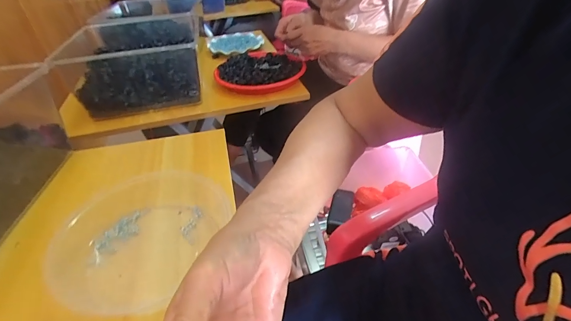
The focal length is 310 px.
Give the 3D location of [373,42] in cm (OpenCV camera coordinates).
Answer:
(21.9, -29.6, 76.7)

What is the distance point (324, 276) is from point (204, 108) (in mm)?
455

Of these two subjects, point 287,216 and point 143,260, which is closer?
point 287,216

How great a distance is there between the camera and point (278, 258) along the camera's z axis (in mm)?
229

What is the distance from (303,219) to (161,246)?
19.8cm

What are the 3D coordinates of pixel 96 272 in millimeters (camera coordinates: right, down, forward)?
(-206, 122, 335)

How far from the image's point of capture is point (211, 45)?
1000mm

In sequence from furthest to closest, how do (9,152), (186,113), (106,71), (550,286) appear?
(106,71), (186,113), (9,152), (550,286)

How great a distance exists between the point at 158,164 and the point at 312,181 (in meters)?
0.380

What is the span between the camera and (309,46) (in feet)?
2.474

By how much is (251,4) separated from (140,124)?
116.3 cm

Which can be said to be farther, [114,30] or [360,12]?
[114,30]

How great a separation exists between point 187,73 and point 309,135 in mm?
547

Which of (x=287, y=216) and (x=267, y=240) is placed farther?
(x=287, y=216)

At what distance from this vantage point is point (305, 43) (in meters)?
0.754

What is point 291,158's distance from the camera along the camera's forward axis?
31.4 cm

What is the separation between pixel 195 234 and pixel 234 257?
0.197 metres

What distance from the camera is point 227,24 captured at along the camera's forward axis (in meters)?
1.483

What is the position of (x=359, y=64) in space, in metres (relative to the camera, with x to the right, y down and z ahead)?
(0.198, -0.258, 0.820)

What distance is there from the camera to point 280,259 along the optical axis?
0.752 feet

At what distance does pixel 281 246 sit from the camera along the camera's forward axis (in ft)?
0.776

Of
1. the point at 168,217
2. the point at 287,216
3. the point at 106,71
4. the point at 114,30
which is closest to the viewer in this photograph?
the point at 287,216

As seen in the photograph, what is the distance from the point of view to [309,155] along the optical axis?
315 millimetres
